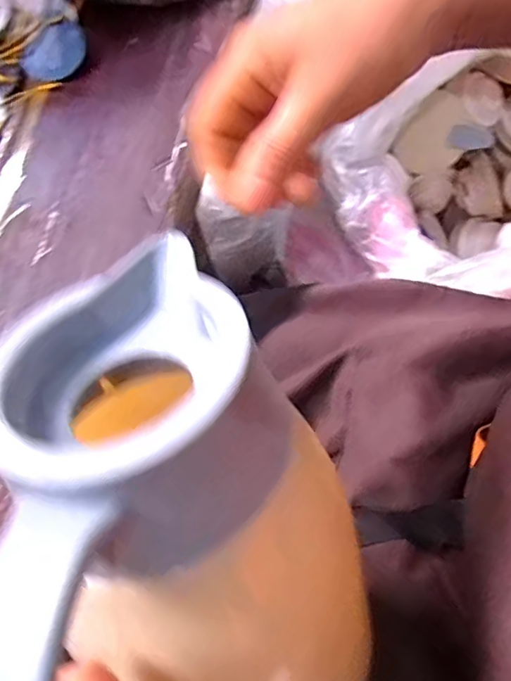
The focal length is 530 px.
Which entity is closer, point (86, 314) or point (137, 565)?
point (137, 565)

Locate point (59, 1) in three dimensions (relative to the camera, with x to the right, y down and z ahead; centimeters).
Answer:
(-14.6, -25.2, 39.5)

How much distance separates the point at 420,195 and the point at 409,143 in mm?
188

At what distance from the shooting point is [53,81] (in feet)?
1.308

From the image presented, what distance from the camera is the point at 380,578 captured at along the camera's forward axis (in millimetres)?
416

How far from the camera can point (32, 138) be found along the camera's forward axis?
39.2cm

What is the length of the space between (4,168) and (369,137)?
1.065 feet

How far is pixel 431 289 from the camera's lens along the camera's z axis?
1.525 feet

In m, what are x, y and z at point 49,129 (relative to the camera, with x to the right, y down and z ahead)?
(-0.153, -0.157, 0.394)

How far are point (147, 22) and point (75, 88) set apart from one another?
0.075 metres

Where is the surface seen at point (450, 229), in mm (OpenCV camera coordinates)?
(259, -147, 705)

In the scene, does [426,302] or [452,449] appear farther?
[426,302]

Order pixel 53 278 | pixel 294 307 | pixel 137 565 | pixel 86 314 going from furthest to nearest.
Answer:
1. pixel 294 307
2. pixel 53 278
3. pixel 86 314
4. pixel 137 565

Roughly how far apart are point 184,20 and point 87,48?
7.6 cm

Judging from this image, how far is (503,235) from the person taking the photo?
2.134 feet

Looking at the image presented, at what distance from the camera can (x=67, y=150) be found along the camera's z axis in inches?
15.40

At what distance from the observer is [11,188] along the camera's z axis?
385mm

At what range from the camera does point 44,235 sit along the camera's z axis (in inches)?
14.87

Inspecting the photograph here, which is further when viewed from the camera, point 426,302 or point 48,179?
point 426,302

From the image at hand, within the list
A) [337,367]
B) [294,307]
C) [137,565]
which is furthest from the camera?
[294,307]

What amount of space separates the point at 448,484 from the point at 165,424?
1.007 feet

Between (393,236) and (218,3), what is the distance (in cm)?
24.2

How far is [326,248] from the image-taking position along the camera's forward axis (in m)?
0.554
